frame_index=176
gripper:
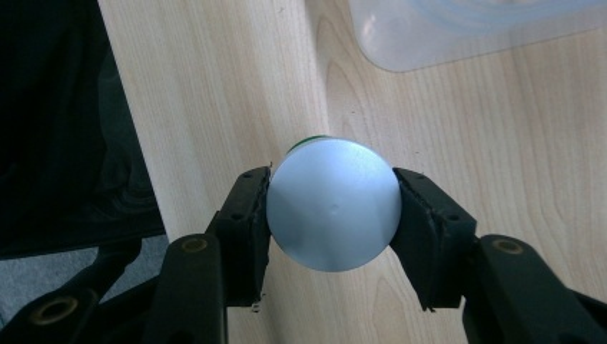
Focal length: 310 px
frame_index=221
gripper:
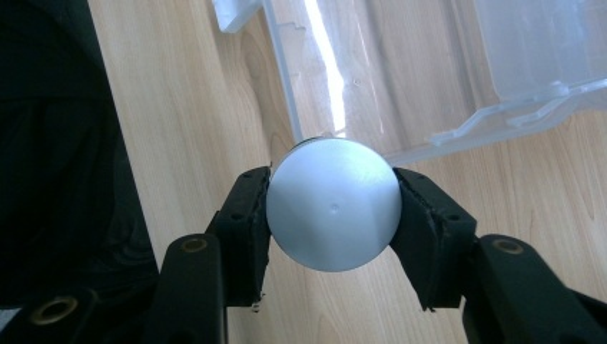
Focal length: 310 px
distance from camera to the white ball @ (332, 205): 0.086 m.
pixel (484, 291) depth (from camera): 0.062 m.
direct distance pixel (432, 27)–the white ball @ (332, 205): 0.280 m.
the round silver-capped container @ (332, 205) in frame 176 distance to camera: 0.085 m.
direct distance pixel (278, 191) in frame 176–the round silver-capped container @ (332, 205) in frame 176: 0.015 m.
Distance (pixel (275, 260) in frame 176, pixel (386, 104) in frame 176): 0.127 m.
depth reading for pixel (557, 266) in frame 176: 0.213 m.
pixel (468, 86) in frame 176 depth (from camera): 0.200 m.
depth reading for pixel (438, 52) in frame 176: 0.197 m.
